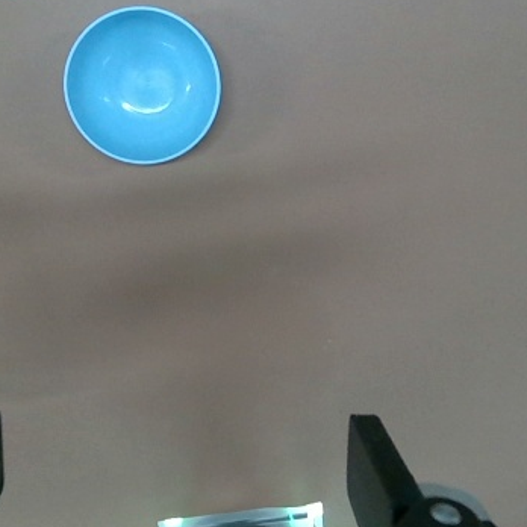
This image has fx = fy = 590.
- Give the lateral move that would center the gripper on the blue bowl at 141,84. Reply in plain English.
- Probably 5.9 centimetres to the left.
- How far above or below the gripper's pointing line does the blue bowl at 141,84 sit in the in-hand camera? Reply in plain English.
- Looks like 14.1 centimetres up.
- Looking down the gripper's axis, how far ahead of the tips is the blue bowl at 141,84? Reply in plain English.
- I'd say 39.8 centimetres.
